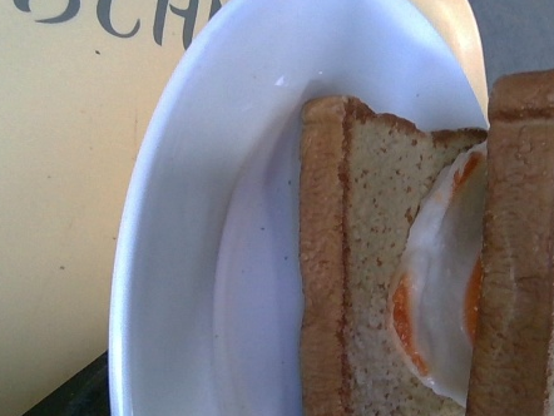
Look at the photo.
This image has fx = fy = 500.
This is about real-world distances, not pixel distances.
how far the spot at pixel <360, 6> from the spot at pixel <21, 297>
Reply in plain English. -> 111 mm
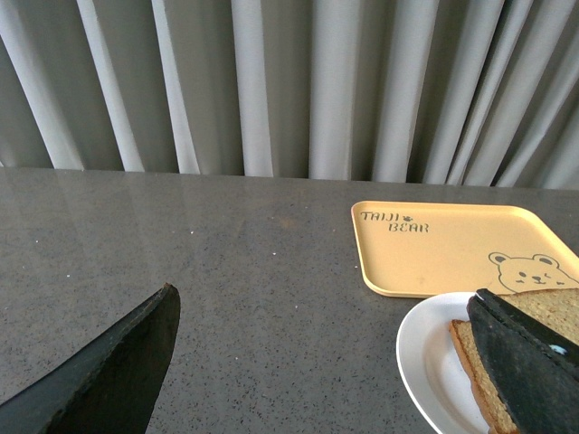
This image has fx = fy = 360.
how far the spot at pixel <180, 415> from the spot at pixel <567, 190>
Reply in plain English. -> 787 mm
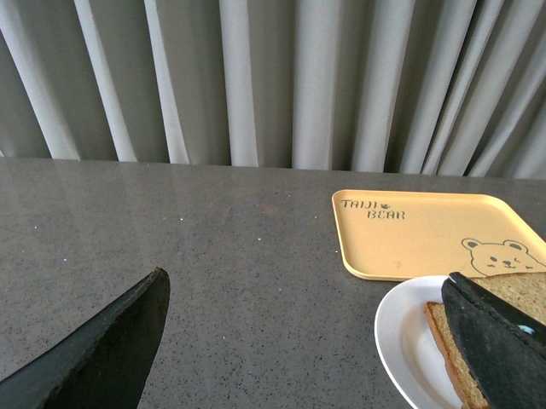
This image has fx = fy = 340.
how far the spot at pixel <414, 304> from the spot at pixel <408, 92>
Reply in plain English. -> 433 mm
